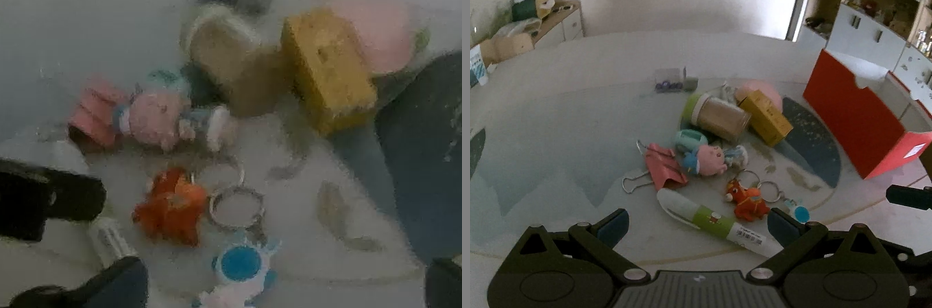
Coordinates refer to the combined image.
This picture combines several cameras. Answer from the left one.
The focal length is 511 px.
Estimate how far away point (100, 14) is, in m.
0.391
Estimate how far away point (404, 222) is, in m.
0.242
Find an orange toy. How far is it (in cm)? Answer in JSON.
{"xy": [169, 205], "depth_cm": 24.3}
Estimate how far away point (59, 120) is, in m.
0.304
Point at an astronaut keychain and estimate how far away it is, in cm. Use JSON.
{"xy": [230, 287], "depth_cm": 21.0}
